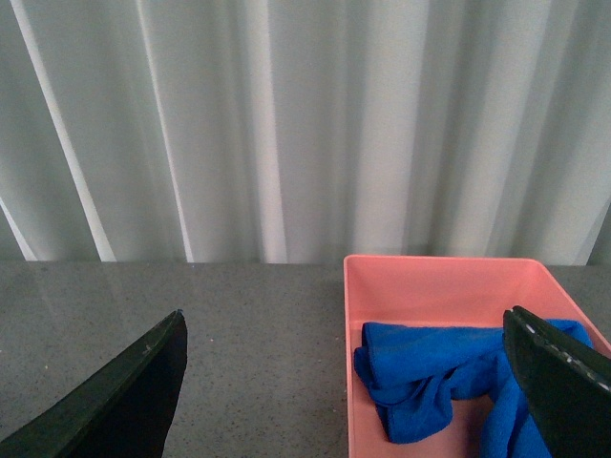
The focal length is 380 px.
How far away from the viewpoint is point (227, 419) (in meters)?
0.404

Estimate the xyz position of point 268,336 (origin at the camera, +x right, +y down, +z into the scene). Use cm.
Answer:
(-5.0, 13.7, 50.8)

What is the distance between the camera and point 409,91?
1.657 ft

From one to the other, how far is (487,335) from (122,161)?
0.574 m

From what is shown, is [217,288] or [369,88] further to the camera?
[217,288]

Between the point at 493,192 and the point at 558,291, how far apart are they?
18.8 cm

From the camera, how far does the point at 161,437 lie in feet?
0.286

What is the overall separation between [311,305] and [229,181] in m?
0.246

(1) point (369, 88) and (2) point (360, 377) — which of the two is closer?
(2) point (360, 377)

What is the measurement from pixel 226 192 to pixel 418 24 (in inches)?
14.74

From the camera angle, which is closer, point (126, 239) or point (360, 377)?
point (360, 377)

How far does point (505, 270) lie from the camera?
0.478 meters

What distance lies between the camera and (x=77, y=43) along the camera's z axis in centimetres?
51.2

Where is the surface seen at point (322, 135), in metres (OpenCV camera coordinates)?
(0.025, -0.149, 0.572)

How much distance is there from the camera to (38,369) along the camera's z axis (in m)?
0.468

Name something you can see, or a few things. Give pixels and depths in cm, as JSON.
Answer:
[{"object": "towel", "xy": [449, 377], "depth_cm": 37.6}, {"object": "bin", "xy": [401, 277], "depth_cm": 49.6}]

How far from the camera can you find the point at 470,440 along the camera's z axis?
379 mm

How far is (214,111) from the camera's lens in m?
0.568
